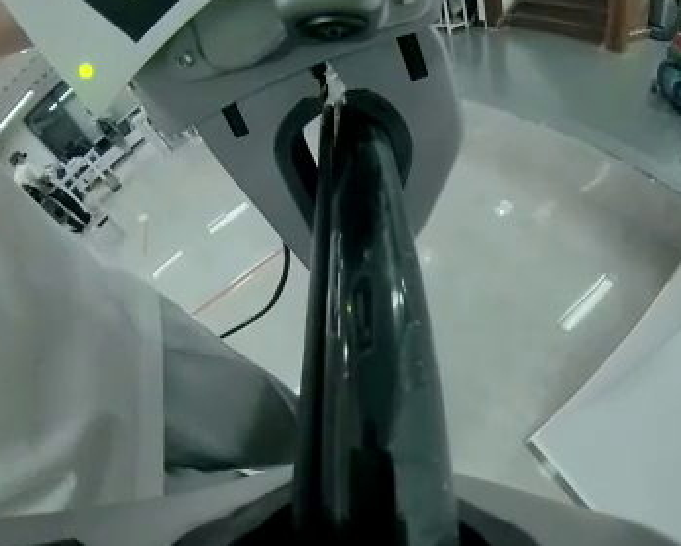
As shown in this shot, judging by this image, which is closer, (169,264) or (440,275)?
(440,275)

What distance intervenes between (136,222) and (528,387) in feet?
12.17

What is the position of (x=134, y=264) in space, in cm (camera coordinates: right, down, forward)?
(-180.2, -12.0, 237.1)

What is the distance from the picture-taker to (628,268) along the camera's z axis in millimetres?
893

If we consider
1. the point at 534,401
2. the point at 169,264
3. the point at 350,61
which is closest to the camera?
the point at 350,61

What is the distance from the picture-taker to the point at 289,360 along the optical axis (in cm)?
120.3

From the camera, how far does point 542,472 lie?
24.85 inches

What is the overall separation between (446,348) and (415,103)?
3.337 feet

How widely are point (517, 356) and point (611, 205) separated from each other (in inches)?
34.46

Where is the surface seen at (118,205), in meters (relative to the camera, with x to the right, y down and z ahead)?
(-3.178, -1.048, 3.813)

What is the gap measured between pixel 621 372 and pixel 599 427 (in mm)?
188

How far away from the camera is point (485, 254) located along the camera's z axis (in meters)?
1.19

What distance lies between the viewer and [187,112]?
0.10m

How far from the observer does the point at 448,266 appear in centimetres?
121.6

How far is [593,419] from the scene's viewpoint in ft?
1.93

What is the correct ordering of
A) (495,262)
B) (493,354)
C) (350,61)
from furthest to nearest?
(495,262), (493,354), (350,61)

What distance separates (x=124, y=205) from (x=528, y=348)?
468.5 cm

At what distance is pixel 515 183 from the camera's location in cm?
137.9

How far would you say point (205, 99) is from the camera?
0.10 metres

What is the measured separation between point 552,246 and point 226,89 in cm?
135.9

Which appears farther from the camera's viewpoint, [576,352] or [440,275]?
[440,275]

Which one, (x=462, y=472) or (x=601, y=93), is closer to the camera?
(x=462, y=472)

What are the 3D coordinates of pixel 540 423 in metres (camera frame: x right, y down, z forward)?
(0.618, 0.451, 0.724)
